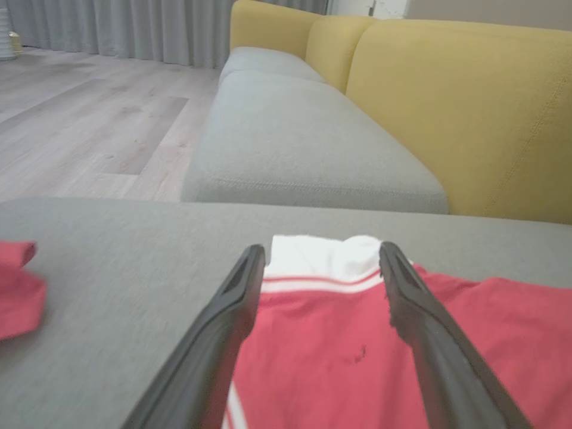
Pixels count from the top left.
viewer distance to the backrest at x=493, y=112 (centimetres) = 56.7
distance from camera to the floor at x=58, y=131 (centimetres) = 144.9
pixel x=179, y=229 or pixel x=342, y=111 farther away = pixel x=342, y=111
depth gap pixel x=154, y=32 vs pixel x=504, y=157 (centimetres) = 266.1
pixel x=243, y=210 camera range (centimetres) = 38.7
